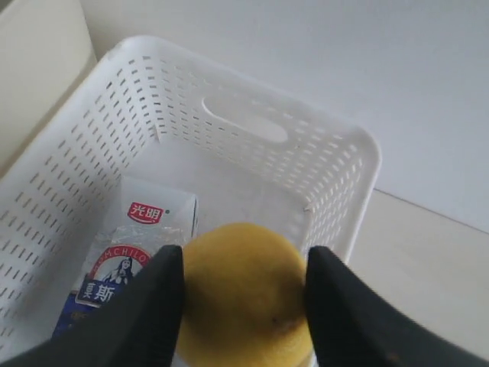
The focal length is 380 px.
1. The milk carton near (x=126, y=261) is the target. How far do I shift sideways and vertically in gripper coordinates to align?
left by 5.8cm, then down by 3.3cm
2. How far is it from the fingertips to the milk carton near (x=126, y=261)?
8.8cm
